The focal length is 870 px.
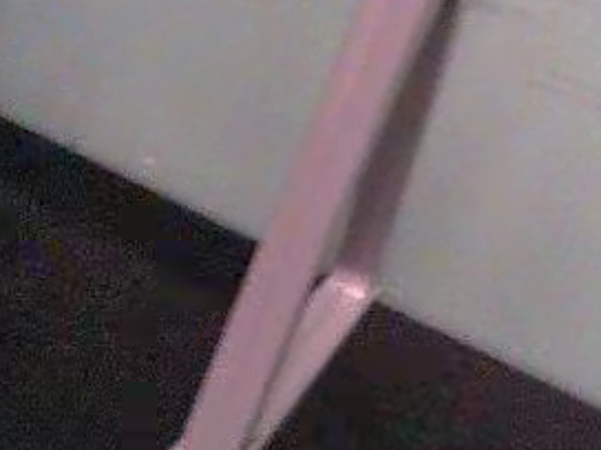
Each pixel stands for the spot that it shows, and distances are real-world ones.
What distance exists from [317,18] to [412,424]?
20.1cm

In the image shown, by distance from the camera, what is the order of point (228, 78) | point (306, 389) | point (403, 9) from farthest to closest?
point (228, 78) → point (306, 389) → point (403, 9)

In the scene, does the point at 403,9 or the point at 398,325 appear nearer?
the point at 403,9

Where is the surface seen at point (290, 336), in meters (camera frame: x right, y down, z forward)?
(-0.003, 0.039, 0.306)

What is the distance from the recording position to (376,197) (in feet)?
1.317

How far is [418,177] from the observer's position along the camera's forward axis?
43.5cm

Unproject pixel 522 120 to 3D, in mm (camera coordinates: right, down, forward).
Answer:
(106, -50, 407)

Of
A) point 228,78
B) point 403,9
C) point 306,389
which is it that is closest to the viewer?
point 403,9

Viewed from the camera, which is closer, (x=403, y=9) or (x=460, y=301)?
(x=403, y=9)

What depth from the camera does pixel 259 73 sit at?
45.5 cm

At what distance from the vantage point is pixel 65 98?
506mm

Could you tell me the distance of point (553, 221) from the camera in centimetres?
41.9

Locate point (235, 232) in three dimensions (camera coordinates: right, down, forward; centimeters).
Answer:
(-3.5, 0.4, 48.4)

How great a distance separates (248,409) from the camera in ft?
1.020

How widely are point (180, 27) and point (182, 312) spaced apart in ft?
0.507

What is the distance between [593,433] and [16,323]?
270 millimetres

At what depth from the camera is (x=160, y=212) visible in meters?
0.479

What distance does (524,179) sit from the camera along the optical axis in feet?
1.365

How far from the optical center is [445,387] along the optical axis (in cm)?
41.6

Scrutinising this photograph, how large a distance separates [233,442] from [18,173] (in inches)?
8.93

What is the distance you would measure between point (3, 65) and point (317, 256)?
11.85 inches

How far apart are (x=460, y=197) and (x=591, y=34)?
0.332 ft

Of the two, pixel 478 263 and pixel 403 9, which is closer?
pixel 403 9
